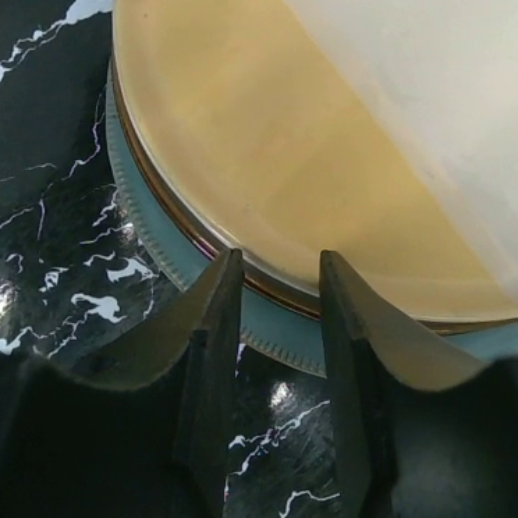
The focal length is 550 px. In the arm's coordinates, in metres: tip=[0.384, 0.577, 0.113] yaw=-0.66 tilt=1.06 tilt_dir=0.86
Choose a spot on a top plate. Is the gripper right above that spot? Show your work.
Top plate: at (436, 66)
Where the gripper would land: (276, 262)
Error right in the image ≈ 0.051 m
Error up in the image ≈ 0.062 m
Image right, in the arm's axes = (cos(yaw), sin(yaw)) = (cos(-0.66), sin(-0.66)) = (0.790, -0.613)
Image up, in the arm's axes = (-sin(yaw), cos(yaw)) = (0.613, 0.790)
Move = error right * image right + error up * image up = 0.051 * (0.790, -0.613) + 0.062 * (0.613, 0.790) = (0.078, 0.018) m
Target = tip + move = (0.384, 0.577) + (0.078, 0.018) = (0.462, 0.595) m
Length of the move = sqrt(0.078^2 + 0.018^2) = 0.080 m
Lined up (within 0.02 m)? 0.080 >= 0.02, so no
